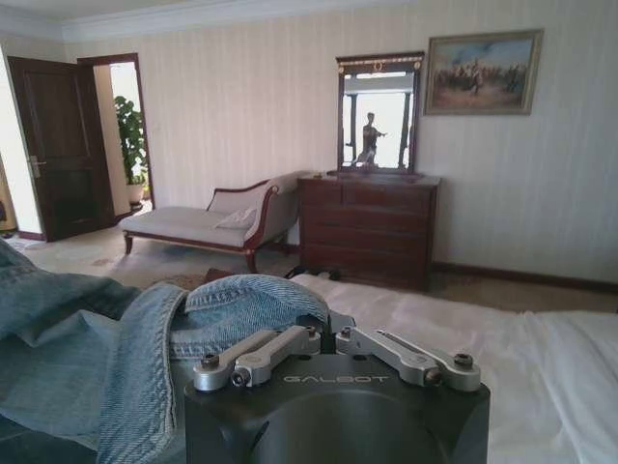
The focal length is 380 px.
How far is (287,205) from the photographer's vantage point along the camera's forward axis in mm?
3510

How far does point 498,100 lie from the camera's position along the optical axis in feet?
9.867

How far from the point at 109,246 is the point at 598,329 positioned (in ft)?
14.421

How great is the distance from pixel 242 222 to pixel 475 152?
2.110 metres

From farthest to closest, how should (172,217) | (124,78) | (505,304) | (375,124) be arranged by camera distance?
1. (124,78)
2. (172,217)
3. (375,124)
4. (505,304)

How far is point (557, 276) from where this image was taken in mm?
3181

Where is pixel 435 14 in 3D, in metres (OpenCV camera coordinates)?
(1.063, -1.768, 3.022)

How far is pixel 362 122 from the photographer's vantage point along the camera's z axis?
11.252 ft

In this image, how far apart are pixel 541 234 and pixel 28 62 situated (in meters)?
5.324

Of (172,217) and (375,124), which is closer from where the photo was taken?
(375,124)

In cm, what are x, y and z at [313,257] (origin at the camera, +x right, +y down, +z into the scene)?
(8.2, 21.6, 346.0)

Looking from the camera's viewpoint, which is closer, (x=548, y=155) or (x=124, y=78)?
(x=548, y=155)

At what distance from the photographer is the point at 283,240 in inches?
160.35

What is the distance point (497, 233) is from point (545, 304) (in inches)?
27.26

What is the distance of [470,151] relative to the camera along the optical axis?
319.5 centimetres

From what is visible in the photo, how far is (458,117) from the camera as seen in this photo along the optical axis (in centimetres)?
316.1

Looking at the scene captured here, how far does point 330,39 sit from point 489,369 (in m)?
3.118

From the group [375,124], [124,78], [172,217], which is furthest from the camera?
[124,78]

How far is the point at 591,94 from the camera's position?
2785 mm

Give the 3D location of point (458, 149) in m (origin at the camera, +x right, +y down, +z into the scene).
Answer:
(1.321, -0.727, 3.229)

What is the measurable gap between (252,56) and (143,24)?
1.380 meters

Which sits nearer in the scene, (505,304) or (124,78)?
(505,304)

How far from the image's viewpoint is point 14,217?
436.0 centimetres
